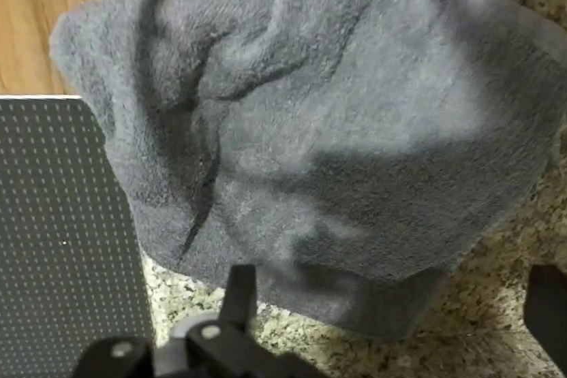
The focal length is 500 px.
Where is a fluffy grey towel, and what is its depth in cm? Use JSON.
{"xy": [329, 119], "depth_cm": 34.9}
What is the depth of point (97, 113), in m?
0.298
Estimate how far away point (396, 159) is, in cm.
36.7
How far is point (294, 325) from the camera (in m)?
0.499
